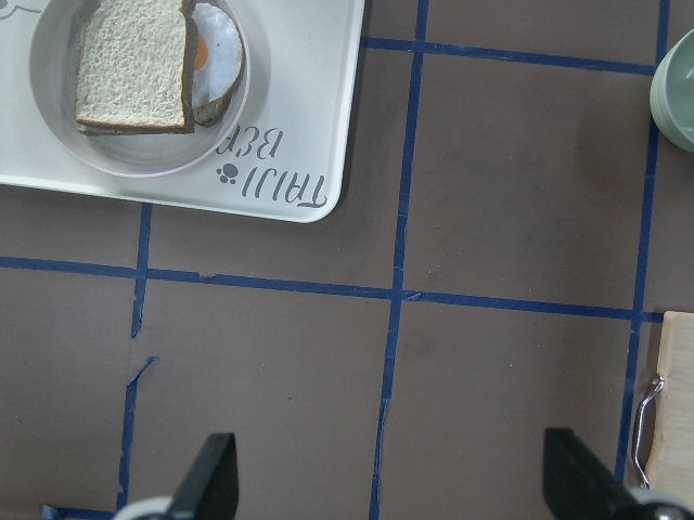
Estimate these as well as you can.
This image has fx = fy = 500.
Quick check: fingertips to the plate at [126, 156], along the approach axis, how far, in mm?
334 millimetres
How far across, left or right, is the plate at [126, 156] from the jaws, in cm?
Left 22.5 centimetres
